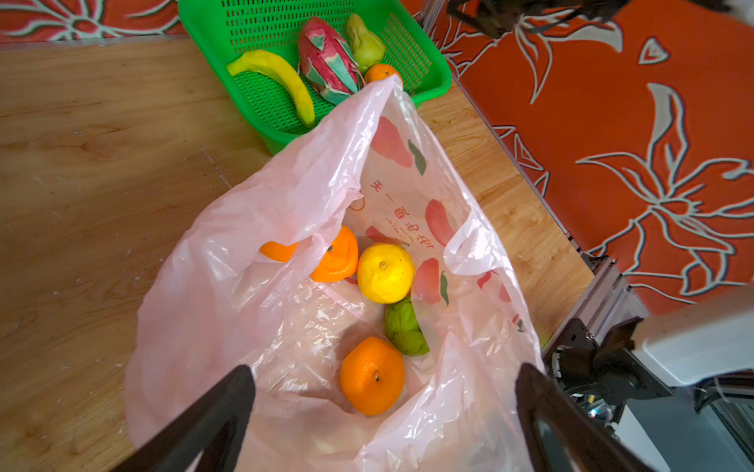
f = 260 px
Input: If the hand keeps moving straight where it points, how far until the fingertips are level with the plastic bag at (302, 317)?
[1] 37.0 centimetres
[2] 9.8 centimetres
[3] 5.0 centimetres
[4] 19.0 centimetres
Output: [4]
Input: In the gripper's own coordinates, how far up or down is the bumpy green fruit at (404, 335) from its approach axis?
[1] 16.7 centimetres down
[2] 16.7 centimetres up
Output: [1]
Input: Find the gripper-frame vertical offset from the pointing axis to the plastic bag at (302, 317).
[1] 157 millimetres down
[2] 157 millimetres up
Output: [1]
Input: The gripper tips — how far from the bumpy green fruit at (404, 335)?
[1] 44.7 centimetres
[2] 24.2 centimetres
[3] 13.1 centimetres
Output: [2]
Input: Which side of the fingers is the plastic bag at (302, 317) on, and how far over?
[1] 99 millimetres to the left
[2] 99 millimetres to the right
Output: [1]
